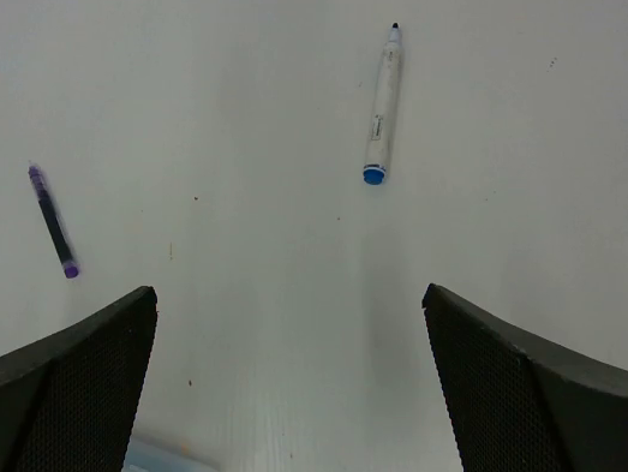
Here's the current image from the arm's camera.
Depth comparison between the point at (240,390) and the point at (543,37): which is farther?
Answer:
point at (543,37)
the point at (275,133) or the point at (369,405) nearer to camera
Answer:
point at (369,405)
Depth estimate for the point at (58,120), please. (in centimetres)
Answer:
41.2
